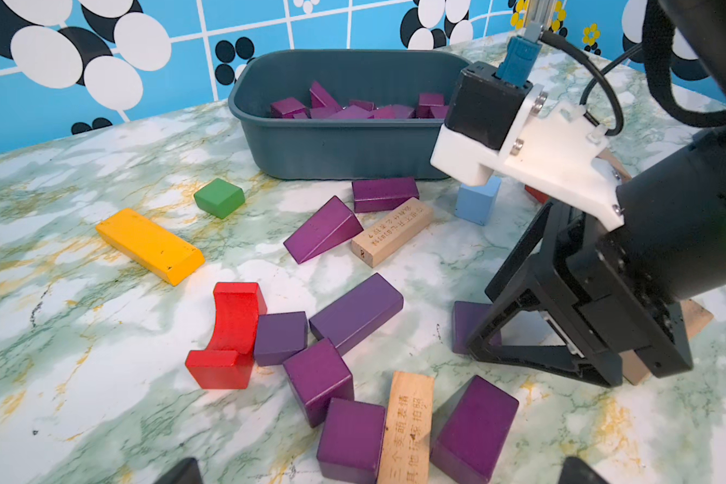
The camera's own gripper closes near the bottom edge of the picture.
Does the robot need to move its hand up or down, as its camera sees things, to point at the storage bin located at 343,146?
=> up
Figure out the distance from the fingertips to the light-blue block located at 475,200.
=> 25.7 cm
How far do I shift left or right to line up with the storage bin located at 343,146?
=> 2.6 cm left
